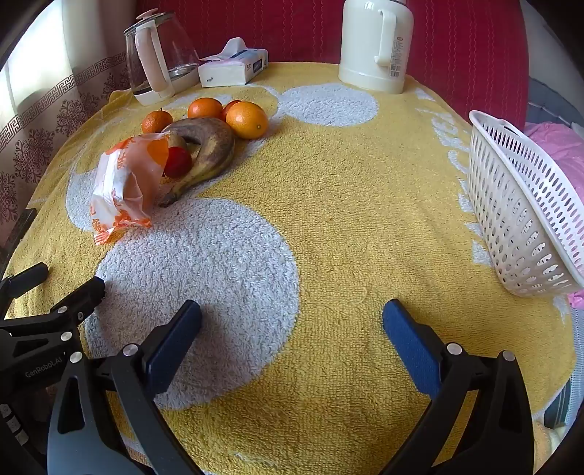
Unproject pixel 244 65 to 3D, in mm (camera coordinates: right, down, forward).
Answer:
(-74, -285, 281)

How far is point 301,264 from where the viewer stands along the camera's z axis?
126 mm

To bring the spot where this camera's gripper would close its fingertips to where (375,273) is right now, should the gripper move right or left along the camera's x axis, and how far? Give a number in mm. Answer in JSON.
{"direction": "right", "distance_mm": 48}

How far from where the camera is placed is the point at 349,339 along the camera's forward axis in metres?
0.101

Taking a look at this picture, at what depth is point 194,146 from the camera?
0.200m

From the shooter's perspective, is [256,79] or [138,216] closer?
[138,216]

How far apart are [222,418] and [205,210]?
0.430ft

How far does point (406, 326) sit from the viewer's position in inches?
3.17

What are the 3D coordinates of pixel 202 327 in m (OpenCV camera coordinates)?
(-0.046, 0.046, 0.106)

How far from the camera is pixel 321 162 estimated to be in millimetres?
177

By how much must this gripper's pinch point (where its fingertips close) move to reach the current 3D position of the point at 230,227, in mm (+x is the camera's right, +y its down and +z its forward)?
(-39, -45, 13)

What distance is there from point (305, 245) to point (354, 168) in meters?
0.086

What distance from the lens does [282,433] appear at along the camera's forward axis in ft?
0.238

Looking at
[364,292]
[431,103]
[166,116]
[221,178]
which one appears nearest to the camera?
[364,292]

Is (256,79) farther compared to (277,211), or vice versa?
(256,79)

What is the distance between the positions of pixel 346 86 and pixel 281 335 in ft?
1.178

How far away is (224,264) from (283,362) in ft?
0.212

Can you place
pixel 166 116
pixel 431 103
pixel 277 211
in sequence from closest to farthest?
pixel 277 211, pixel 166 116, pixel 431 103

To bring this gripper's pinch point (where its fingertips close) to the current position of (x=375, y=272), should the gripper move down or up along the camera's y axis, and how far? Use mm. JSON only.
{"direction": "up", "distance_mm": 18}

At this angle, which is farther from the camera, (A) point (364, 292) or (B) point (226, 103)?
(B) point (226, 103)

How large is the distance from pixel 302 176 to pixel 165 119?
0.595ft

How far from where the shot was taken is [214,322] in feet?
0.352

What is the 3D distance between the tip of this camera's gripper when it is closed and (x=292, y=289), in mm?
16

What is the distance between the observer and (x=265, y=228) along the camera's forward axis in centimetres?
14.1

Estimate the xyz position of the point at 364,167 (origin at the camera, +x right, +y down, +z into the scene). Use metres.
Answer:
(0.063, -0.060, 0.173)

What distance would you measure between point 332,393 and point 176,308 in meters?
0.094

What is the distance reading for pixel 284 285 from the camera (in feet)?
0.390
